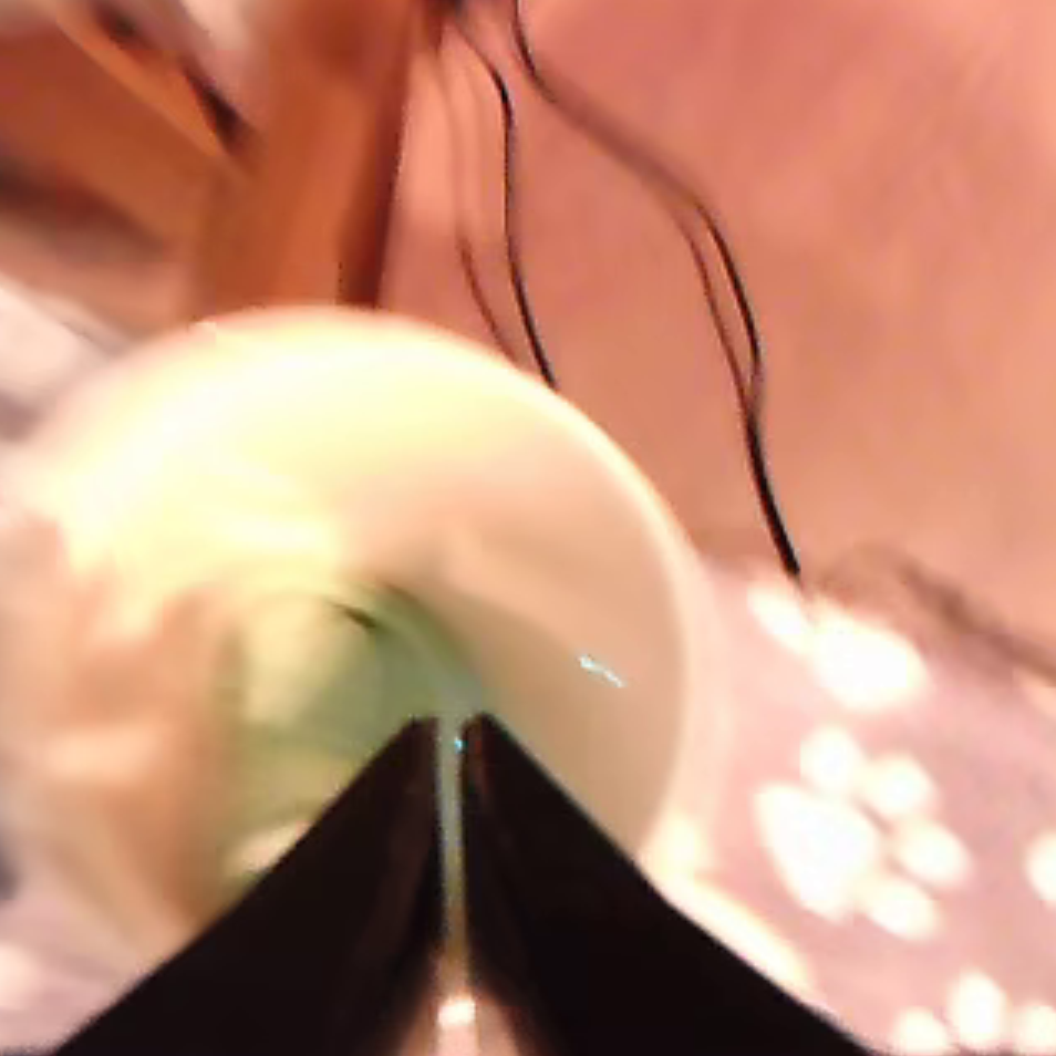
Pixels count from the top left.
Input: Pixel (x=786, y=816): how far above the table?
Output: 0.0 cm.
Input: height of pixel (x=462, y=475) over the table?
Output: 5.9 cm.
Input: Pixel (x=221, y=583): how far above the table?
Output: 5.2 cm.
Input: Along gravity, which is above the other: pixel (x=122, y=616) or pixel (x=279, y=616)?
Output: Pixel (x=122, y=616).
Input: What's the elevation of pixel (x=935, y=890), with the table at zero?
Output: 0.0 cm.
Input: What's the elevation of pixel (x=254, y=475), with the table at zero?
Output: 6.4 cm.
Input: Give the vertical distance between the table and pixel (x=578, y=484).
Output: 6.8 cm.
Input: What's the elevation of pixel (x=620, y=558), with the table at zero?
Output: 6.6 cm.
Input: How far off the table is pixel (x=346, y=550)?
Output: 4.3 cm.
